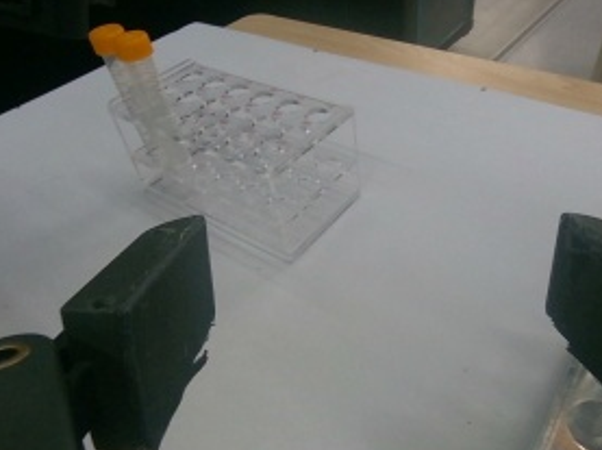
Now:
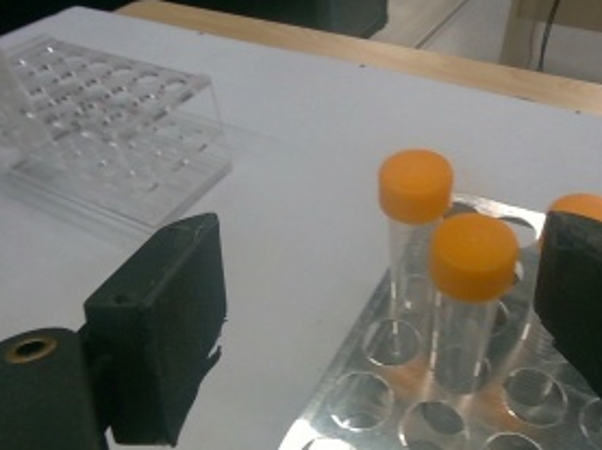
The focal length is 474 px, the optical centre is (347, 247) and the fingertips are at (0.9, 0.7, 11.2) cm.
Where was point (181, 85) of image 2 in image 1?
[324, 115]
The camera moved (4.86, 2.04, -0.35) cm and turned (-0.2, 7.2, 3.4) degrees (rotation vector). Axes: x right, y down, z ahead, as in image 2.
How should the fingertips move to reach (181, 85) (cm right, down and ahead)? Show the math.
Same point in image 1: (324, 115)
Lens distortion: small
With the camera's turn undone = (324, 115) rotated by (0.2, -7.2, -3.4) degrees = (256, 115)
Disparity in x = 256 - 181 = 75 px
Pixels from centre = 256 - 347 = -91 px
Depth = (focal length * move right - pixels from centre * move ahead) / disparity = (474 * 4.86 - (-91) * (-0.35)) / 75 = (2303.64 - 31.85) / 75 = 2271.79 / 75 = 30.3 cm
Right of the camera = (x - centre x) * depth / focal length = (181 - 347) * 30.3 / 474 = -10.6 cm
Down from the camera = (y - centre y) * depth / focal length = (85 - 247) * 30.3 / 474 = -10.4 cm
Offset = (right, down, depth) - fingertips = (-10.6, -10.4, 30.3) - (0.9, 0.7, 11.2) = (-11.5, -11.1, 19.1) cm
Is that point where the fingertips would close? no
